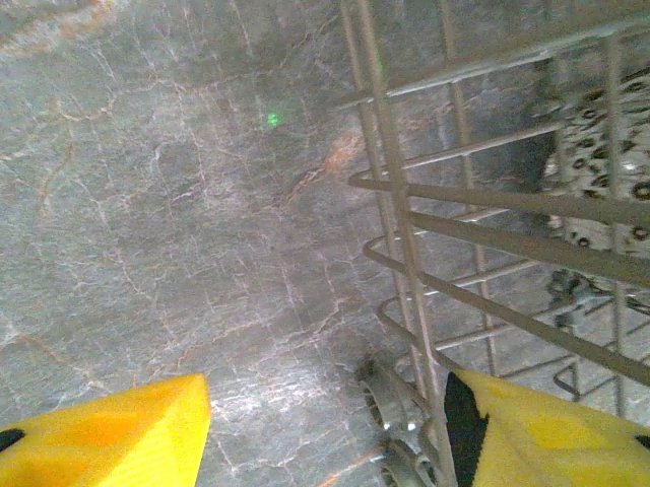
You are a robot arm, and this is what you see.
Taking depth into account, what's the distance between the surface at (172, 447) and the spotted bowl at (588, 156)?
~22.9 cm.
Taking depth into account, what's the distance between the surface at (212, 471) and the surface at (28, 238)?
~13.7 cm.
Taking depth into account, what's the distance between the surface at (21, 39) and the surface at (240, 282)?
~12.3 cm.
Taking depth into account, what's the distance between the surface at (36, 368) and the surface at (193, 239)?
~8.2 cm.
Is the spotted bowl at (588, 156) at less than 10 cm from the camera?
No.
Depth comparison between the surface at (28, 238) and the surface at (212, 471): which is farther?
The surface at (212, 471).
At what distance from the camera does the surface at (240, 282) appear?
~18.6 cm.
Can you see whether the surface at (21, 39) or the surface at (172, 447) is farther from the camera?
The surface at (21, 39).
